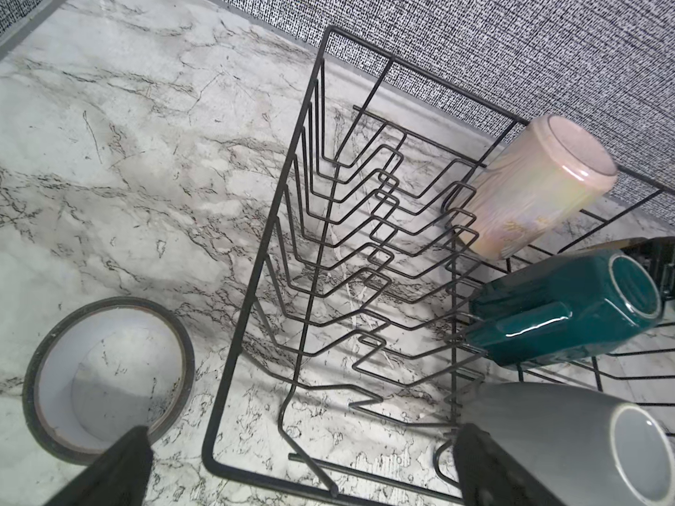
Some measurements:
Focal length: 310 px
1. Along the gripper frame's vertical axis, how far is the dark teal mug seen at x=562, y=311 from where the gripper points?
down by 4.5 centimeters
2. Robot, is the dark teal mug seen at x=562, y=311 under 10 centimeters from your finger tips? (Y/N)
N
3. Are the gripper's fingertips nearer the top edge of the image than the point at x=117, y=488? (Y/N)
Y
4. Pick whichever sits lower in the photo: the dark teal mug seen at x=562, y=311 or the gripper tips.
the gripper tips
